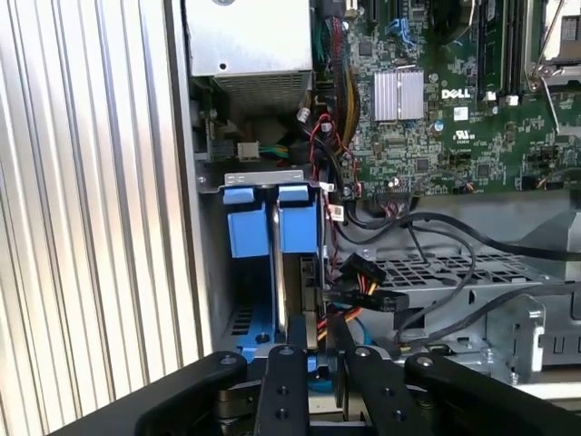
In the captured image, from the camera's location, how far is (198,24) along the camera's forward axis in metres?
0.179

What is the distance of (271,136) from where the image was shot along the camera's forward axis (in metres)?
0.329

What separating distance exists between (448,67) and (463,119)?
0.049 m

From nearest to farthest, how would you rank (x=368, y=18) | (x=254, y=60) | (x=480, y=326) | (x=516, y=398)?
1. (x=516, y=398)
2. (x=254, y=60)
3. (x=480, y=326)
4. (x=368, y=18)

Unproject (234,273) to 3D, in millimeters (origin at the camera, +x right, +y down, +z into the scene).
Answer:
(-49, 44, 309)

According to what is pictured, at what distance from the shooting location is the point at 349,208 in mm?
344

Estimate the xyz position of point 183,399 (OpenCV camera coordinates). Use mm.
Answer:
(-28, 45, 92)

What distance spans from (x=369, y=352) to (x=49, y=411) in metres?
0.439

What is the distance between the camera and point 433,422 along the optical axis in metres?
0.098

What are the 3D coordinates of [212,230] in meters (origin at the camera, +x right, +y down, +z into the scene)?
(-0.049, 0.005, 0.225)

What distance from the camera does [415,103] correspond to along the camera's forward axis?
321mm

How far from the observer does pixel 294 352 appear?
11.5cm

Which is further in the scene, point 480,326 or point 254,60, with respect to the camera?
point 480,326

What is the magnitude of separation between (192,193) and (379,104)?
205 millimetres

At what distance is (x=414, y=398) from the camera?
0.101 metres

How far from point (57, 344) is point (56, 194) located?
16.4cm

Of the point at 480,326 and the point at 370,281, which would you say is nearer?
the point at 370,281

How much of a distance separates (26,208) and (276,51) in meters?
0.328

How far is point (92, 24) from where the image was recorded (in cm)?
33.3

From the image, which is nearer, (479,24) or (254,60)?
(254,60)

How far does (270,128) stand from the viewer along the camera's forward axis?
326 mm

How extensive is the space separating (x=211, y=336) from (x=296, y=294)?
56 mm

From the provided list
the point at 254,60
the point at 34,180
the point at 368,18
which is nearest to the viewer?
the point at 254,60
